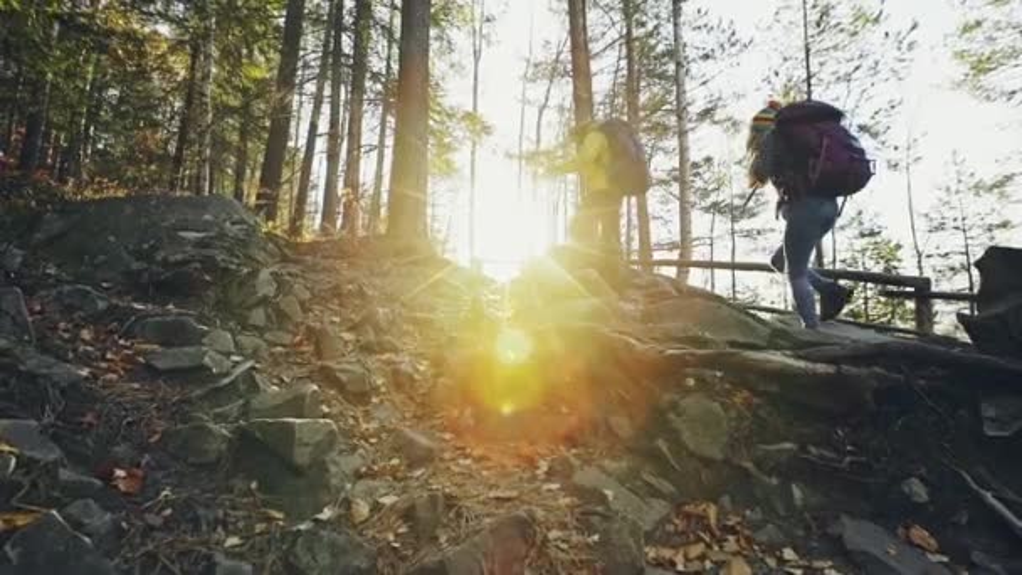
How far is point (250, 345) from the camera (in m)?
4.660
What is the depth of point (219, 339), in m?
4.441
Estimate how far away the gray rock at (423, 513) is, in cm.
305.5
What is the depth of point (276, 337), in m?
5.010
